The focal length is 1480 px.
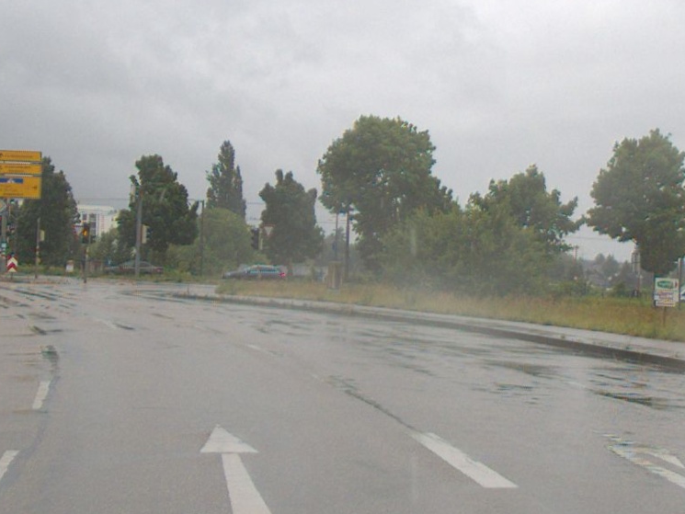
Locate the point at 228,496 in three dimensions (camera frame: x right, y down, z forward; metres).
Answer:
(-0.77, 1.54, 10.07)

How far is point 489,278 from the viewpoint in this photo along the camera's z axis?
7342 centimetres

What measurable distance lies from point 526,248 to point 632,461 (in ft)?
205

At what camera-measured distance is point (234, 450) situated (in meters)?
12.3

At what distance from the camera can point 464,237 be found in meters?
72.0

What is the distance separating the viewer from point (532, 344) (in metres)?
30.6

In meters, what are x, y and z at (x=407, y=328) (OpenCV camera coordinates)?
(1.69, 1.75, 38.28)

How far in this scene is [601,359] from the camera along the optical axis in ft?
89.3

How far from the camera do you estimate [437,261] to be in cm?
7198

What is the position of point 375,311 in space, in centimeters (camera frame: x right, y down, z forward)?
(106, 165, 4751)

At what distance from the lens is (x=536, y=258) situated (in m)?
74.2

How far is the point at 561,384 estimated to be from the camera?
20.5 metres

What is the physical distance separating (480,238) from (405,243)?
371cm

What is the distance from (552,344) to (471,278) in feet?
139

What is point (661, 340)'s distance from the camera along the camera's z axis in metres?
29.7
